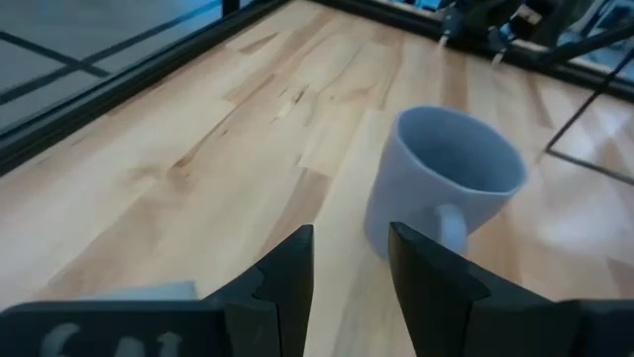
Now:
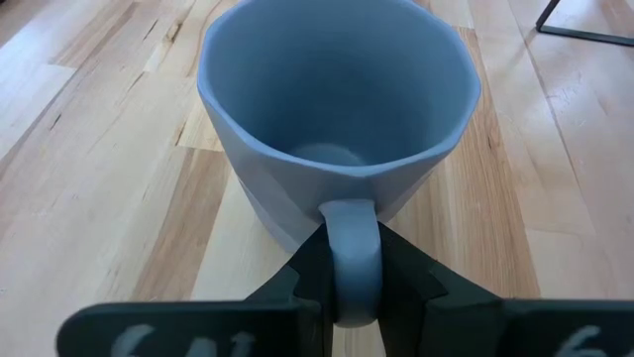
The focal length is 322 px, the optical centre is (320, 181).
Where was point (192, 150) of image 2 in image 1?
[306, 170]
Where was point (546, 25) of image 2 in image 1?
[553, 148]
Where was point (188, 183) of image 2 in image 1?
[303, 189]
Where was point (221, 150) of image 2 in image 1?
[326, 174]
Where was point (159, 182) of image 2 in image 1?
[285, 184]
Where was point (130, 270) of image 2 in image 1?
[265, 227]
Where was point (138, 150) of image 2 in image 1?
[272, 162]
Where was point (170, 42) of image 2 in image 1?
[295, 102]
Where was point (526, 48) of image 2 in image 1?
[537, 163]
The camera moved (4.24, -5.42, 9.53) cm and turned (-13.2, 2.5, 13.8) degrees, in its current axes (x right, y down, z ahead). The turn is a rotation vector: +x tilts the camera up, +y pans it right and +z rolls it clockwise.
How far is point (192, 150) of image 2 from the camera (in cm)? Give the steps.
In image 1: (306, 170)
Lens distortion: small
With the camera's turn undone = (306, 170) rotated by (13.2, -2.5, -13.8) degrees = (280, 100)
Shift in x = 280 - 192 = 88 px
Pixels from centre = 280 - 320 = -40 px
Depth = (focal length × move right - pixels from centre × move ahead) / shift = (322 × 4.24 - (-40) × 9.53) / 88 = (1365.28 - (-381.2)) / 88 = 1746.48 / 88 = 19.8 cm
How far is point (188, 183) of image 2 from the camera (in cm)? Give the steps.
In image 1: (303, 189)
Lens distortion: small
With the camera's turn undone = (303, 189) rotated by (13.2, -2.5, -13.8) degrees = (282, 120)
Shift in x = 282 - 188 = 94 px
Pixels from centre = 282 - 320 = -38 px
Depth = (focal length × move right - pixels from centre × move ahead) / shift = (322 × 4.24 - (-38) × 9.53) / 94 = (1365.28 - (-362.14)) / 94 = 1727.42 / 94 = 18.4 cm
